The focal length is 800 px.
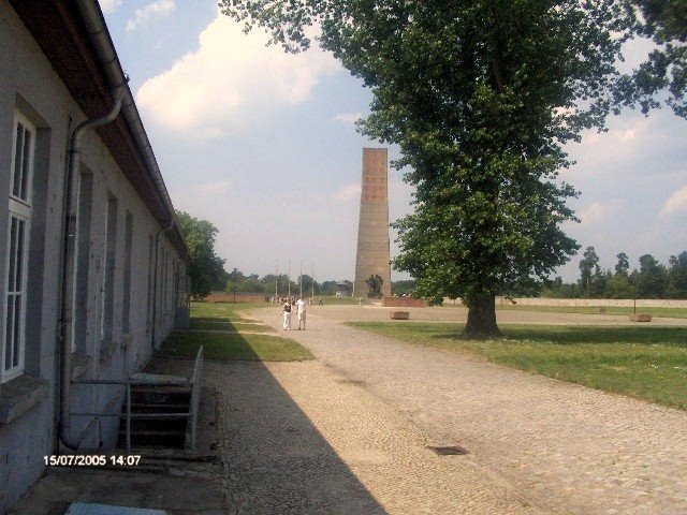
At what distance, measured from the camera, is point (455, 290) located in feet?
85.1

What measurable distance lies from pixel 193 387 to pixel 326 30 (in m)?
22.2

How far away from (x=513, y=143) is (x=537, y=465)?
1939cm

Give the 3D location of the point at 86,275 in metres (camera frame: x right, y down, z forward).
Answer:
(-2.53, 0.17, 7.89)

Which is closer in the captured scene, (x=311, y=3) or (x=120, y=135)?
(x=120, y=135)

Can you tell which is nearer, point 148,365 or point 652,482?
point 652,482

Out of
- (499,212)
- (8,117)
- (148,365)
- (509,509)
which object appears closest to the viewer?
(8,117)

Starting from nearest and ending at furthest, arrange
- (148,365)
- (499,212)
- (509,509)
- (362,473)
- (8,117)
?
(8,117) < (509,509) < (362,473) < (148,365) < (499,212)

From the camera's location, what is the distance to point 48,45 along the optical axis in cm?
551

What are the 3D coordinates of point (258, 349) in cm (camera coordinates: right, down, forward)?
(-237, 255, 2228)

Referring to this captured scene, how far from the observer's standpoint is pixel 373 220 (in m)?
76.6

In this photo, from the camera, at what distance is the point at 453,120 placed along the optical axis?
87.1 ft

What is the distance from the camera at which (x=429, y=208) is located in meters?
26.3

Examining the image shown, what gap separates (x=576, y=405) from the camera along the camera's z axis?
1211 centimetres

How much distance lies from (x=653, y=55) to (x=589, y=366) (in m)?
13.7

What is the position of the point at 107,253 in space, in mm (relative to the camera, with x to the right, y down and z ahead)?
(-2875, -46, 9781)

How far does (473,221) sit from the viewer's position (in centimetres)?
2545

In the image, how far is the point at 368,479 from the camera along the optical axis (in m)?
7.29

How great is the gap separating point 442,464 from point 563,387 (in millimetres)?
6821

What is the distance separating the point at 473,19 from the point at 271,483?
20941 mm

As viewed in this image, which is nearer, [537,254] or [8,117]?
[8,117]

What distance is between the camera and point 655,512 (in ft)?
20.5

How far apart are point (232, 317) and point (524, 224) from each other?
27.4 m
